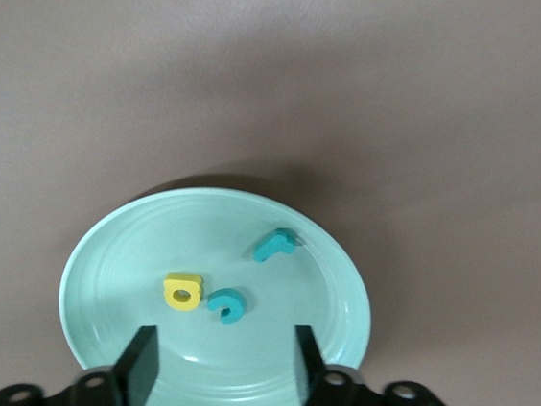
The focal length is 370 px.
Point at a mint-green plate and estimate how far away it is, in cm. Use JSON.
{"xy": [225, 375], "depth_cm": 27.8}
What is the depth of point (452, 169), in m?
0.215
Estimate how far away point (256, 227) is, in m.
0.227
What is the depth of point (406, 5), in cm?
18.3
